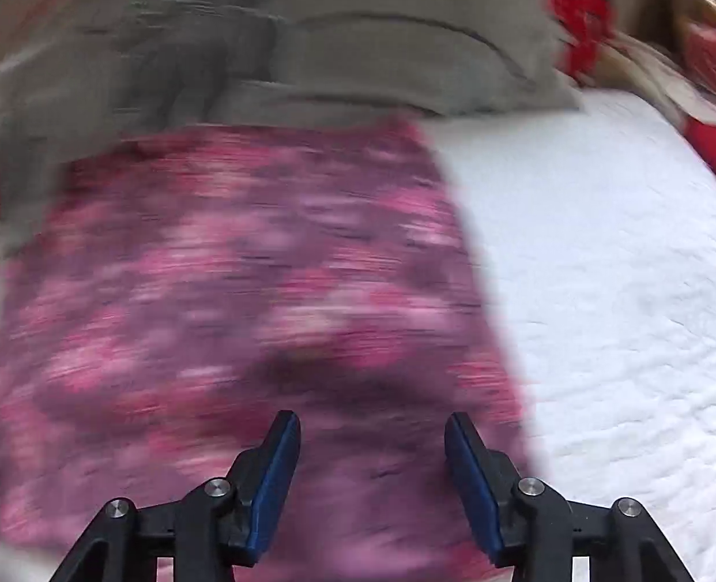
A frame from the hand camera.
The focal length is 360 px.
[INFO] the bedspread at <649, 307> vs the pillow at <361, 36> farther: The pillow.
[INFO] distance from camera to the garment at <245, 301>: 18.5 cm.
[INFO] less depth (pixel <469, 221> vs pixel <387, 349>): Pixel <387, 349>.
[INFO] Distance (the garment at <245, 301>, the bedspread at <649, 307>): 23.1 cm.
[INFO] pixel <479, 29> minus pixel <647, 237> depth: 3.6 cm.
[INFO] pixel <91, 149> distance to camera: 23.8 cm.
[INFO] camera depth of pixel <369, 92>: 24.6 cm.
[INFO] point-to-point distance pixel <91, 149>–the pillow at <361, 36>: 25.0 cm.
